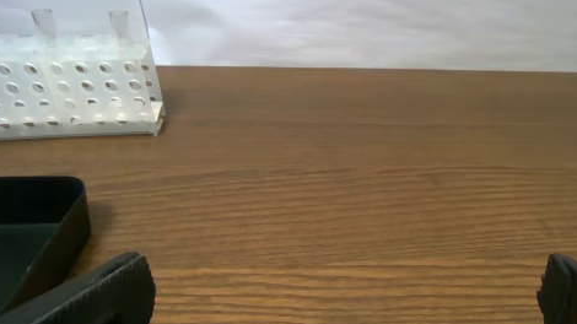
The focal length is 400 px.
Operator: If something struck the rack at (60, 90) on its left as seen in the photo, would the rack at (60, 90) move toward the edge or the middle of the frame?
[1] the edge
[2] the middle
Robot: 2
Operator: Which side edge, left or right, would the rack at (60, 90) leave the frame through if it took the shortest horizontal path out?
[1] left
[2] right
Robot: 1
